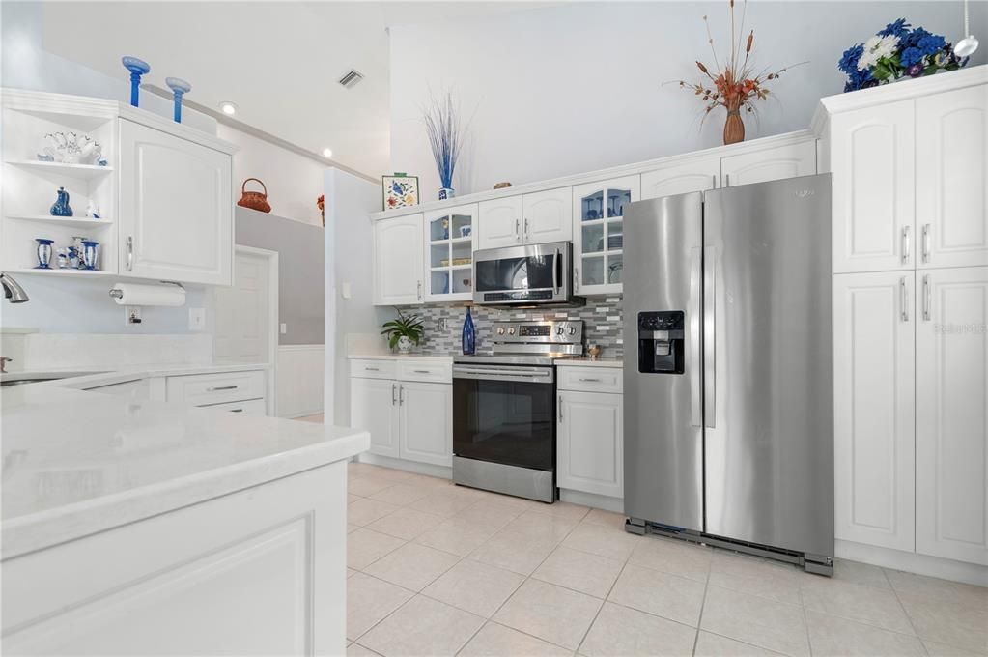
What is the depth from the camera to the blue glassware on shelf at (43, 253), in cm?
243.8
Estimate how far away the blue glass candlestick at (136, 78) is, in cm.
259.6
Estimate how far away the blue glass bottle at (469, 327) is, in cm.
358.6
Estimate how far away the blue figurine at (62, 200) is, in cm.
246.7
